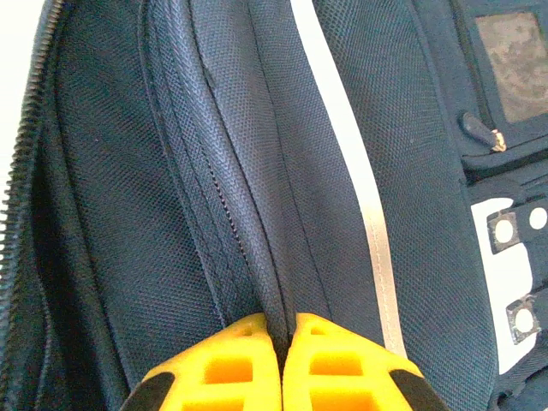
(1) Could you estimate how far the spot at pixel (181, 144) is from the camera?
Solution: About 0.087 m.
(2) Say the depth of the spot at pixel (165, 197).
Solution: About 0.104 m.
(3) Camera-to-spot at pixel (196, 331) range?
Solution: About 0.097 m.
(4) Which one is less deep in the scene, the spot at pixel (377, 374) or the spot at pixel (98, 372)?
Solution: The spot at pixel (377, 374).
